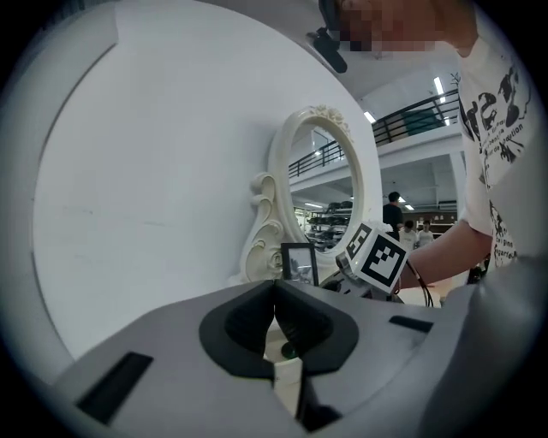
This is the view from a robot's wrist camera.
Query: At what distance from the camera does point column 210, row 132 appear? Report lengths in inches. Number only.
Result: 12.6
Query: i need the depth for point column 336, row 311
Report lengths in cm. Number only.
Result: 5.5
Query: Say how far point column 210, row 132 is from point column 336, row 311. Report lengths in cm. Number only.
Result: 46.1
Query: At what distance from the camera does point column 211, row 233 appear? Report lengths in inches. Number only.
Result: 13.0
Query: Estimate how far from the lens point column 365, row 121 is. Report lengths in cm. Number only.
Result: 82.3
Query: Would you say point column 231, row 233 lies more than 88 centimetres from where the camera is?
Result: No
